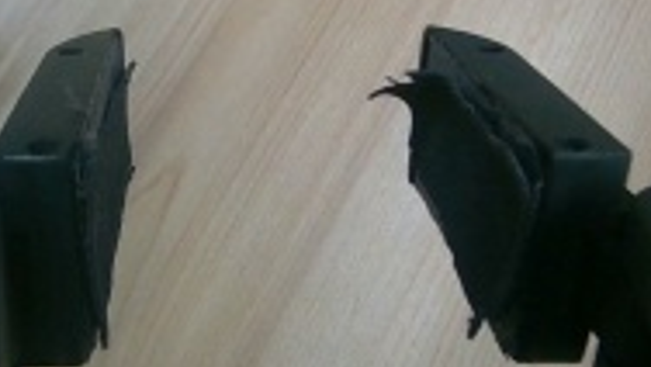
Please determine whether the spot at pixel 503,271 is closer to the camera than the spot at pixel 306,67. (Y/N)
Y
Does the spot at pixel 597,309 or the spot at pixel 164,309 sit farther from the camera?
Of the spot at pixel 597,309 and the spot at pixel 164,309, the more distant from the viewpoint is the spot at pixel 164,309.
What's the z-distance of the spot at pixel 43,39 from the camera?
The spot at pixel 43,39 sits 0.185 m from the camera.
How far does the spot at pixel 164,309 sit from the spot at pixel 43,39?
In the real scene, the spot at pixel 43,39 and the spot at pixel 164,309 are separated by 0.076 m, point to point.
How far is the spot at pixel 302,150 from me, looking through this camera?
The z-distance from the camera to the spot at pixel 302,150 is 0.197 m.
